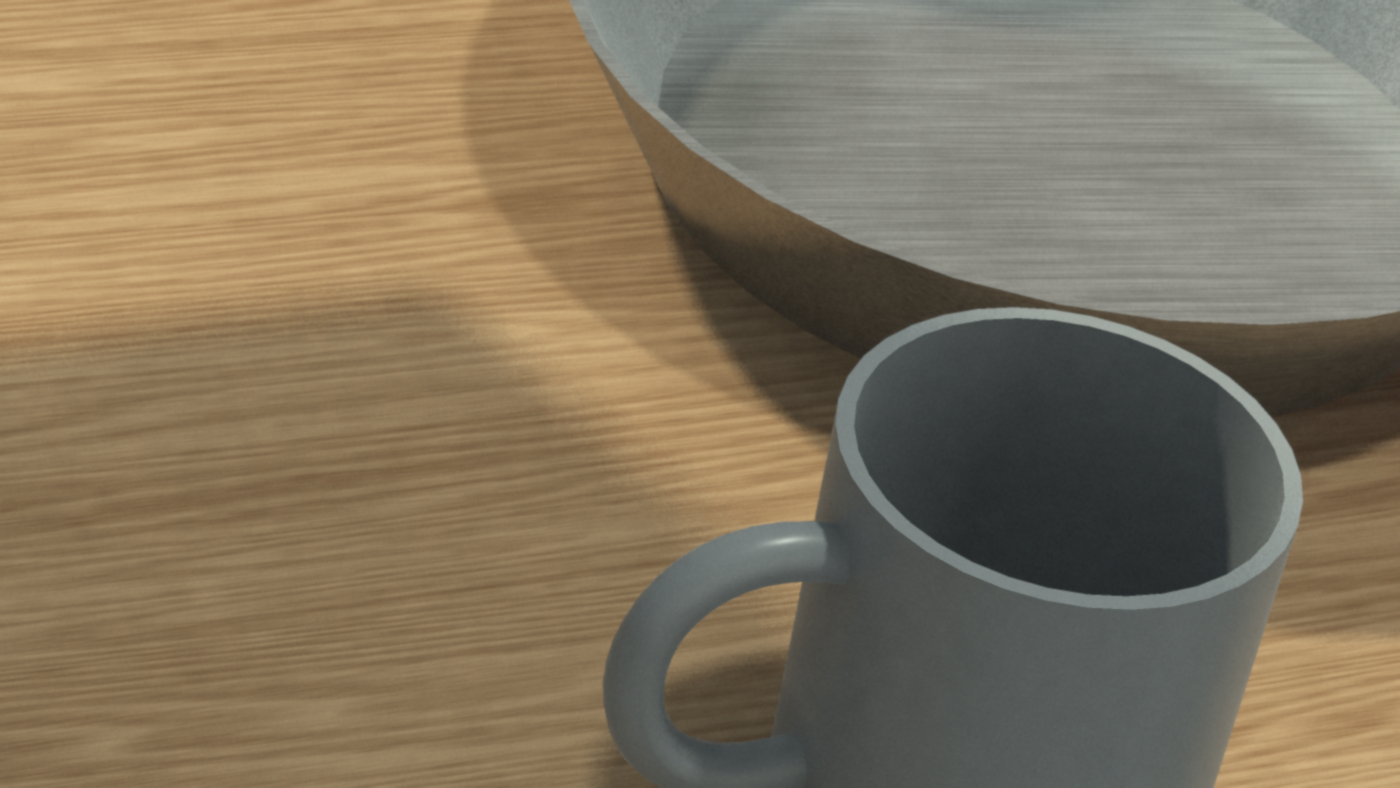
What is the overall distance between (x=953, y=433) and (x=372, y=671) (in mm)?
113

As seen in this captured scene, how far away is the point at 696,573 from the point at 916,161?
240mm

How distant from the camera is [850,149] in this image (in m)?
0.724

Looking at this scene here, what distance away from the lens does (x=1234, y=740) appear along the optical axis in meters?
0.592

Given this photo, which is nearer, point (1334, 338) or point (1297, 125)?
point (1334, 338)

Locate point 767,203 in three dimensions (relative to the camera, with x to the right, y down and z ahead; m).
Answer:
(0.013, -0.038, 0.633)

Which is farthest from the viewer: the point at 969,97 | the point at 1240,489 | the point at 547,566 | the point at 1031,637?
the point at 969,97

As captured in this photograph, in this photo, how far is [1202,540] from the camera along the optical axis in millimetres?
551

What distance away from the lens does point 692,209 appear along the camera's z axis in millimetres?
675

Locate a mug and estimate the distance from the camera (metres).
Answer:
[962, 642], 0.497 metres

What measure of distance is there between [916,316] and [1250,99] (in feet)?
0.532

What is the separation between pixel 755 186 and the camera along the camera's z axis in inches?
24.96

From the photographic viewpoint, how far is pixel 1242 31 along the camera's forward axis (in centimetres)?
78.9

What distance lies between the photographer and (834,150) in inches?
28.47

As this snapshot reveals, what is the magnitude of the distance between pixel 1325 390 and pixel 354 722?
224mm

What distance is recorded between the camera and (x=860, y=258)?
62.8 centimetres

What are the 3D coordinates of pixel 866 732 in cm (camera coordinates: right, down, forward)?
(2.7, 5.5, 52.0)

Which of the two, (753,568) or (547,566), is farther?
(547,566)
